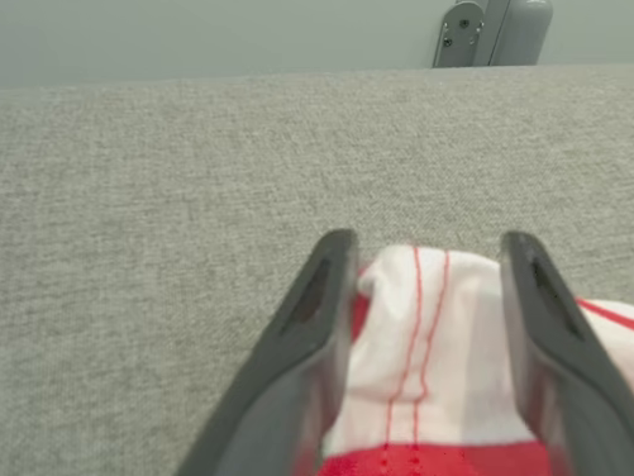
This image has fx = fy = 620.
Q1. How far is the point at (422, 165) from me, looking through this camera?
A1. The camera is 16.8 cm from the point at (422, 165).

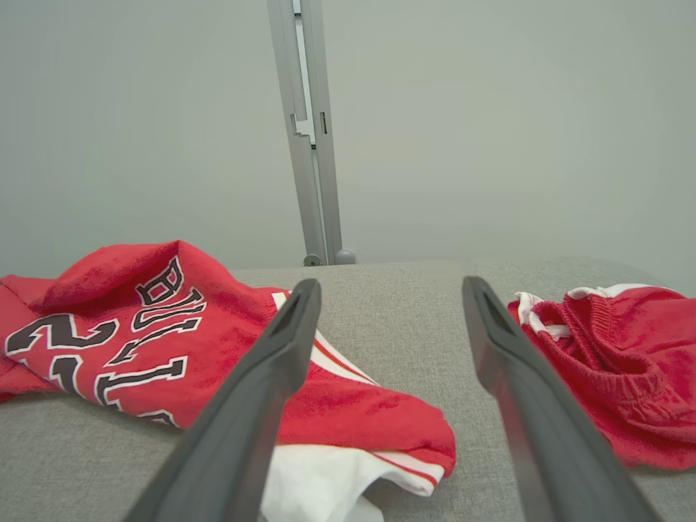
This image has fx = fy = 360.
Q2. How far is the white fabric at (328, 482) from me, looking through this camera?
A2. The camera is 16.1 cm from the white fabric at (328, 482).

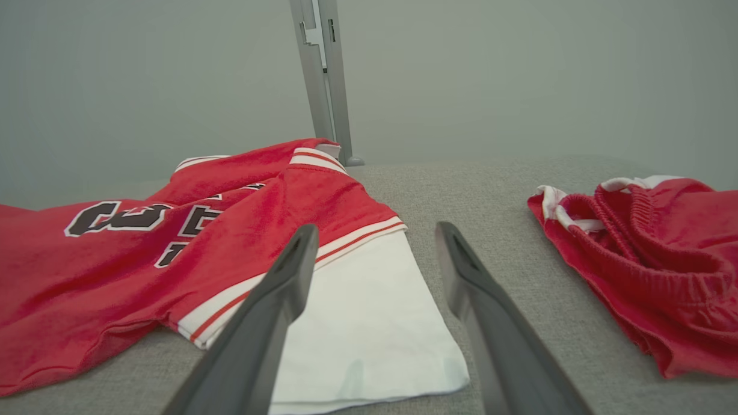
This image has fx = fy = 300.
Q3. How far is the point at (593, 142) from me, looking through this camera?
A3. The camera is 62.6 cm from the point at (593, 142).

